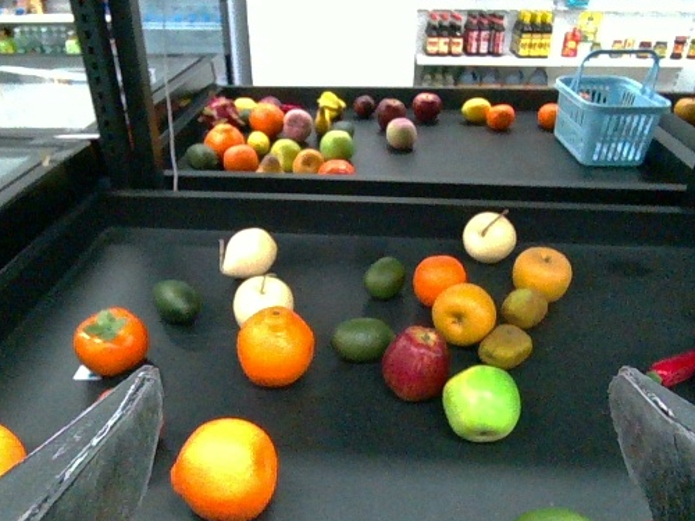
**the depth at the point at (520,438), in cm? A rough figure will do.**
about 63 centimeters

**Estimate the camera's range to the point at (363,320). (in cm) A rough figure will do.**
about 75 centimeters

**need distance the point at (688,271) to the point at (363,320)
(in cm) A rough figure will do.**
about 60 centimeters

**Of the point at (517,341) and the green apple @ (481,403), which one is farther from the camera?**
the point at (517,341)

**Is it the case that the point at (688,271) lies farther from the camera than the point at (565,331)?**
yes

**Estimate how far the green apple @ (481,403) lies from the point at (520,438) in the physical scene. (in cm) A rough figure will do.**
about 8 centimeters

